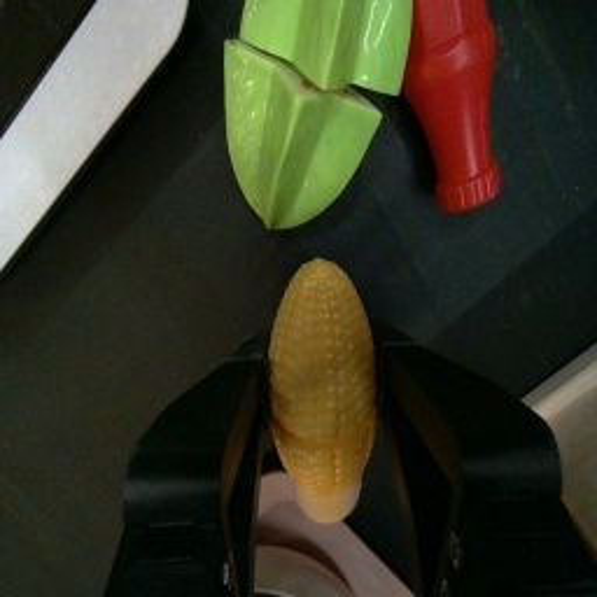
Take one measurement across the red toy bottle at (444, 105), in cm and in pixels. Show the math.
Real size ~ 2.4 cm
Opposite edges: (412, 107), (488, 104)
Size in the image = sqrt((488 - 412)**2 + (107 - 104)**2) = 76 px
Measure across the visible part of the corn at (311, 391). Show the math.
Real size ~ 3.4 cm
Opposite edges: (272, 393), (374, 389)
Size in the image = sqrt((374 - 272)**2 + (393 - 389)**2) = 102 px
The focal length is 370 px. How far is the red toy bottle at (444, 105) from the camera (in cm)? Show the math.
Depth = focal length * real size / size in the image = 370 * 2.4 / 76 = 11.7 cm
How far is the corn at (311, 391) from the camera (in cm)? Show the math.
Depth = focal length * real size / size in the image = 370 * 3.4 / 102 = 12.3 cm
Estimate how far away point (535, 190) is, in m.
0.146
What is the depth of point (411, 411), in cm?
9.6
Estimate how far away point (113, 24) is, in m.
0.107
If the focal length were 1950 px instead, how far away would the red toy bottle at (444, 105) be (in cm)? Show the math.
Depth = focal length * real size / size in the image = 1950 * 2.4 / 76 = 61.6 cm
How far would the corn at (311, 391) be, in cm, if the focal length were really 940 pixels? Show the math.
Depth = focal length * real size / size in the image = 940 * 3.4 / 102 = 31.3 cm
